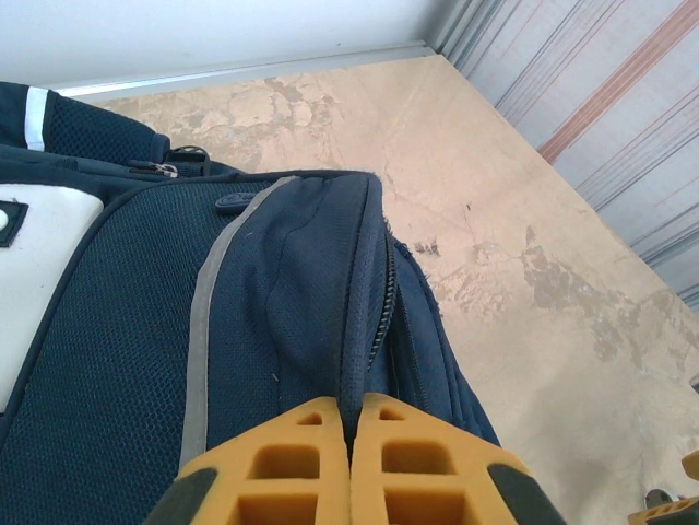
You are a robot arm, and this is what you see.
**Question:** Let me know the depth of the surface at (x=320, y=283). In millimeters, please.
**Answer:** 124 millimeters.

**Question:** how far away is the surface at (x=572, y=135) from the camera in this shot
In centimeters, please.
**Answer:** 65 centimeters.

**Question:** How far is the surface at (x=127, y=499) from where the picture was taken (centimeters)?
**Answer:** 14 centimeters.

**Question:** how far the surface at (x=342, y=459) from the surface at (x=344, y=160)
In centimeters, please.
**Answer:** 42 centimeters.

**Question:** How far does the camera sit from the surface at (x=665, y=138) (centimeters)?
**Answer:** 57 centimeters.

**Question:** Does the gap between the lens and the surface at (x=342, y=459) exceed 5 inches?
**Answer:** No.

